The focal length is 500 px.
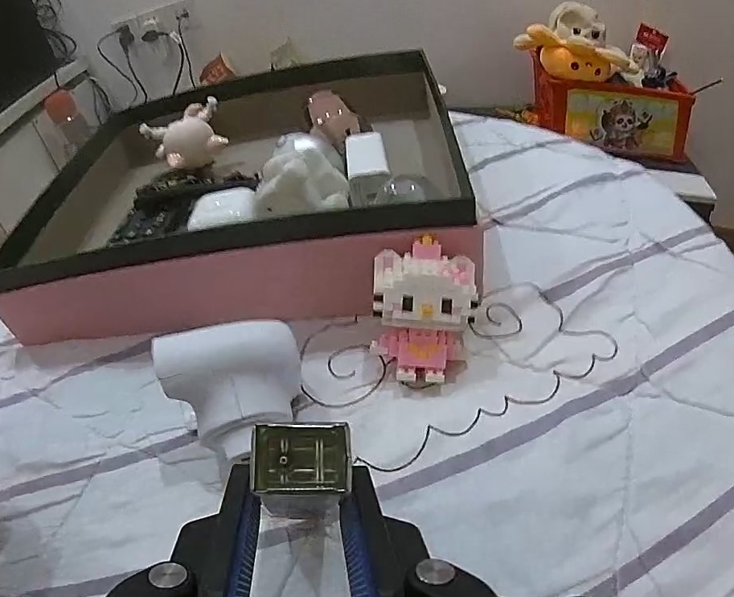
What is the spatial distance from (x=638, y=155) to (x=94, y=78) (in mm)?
1369

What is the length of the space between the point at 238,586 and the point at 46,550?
0.521 feet

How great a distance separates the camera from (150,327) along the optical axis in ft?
0.815

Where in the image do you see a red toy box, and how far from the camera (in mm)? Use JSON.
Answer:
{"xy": [616, 107], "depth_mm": 850}

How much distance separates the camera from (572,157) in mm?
320

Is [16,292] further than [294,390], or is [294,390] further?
[16,292]

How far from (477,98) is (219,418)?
1.149m

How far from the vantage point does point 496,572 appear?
14.3cm

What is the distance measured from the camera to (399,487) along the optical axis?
6.77 inches

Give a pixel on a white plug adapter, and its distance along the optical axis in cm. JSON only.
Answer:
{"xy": [230, 373], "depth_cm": 17.7}

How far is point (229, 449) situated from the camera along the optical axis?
0.169m

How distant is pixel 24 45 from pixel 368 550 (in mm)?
1371

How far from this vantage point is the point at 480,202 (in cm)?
29.4

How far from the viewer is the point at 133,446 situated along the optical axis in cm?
19.9

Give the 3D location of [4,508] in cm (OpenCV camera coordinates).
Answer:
(-17.4, 9.8, 17.6)

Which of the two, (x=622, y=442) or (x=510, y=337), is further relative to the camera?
(x=510, y=337)

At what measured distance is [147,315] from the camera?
0.242 m

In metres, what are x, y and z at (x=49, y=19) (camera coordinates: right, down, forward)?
(-0.825, -0.812, 1.004)

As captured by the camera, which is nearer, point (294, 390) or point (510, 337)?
point (294, 390)
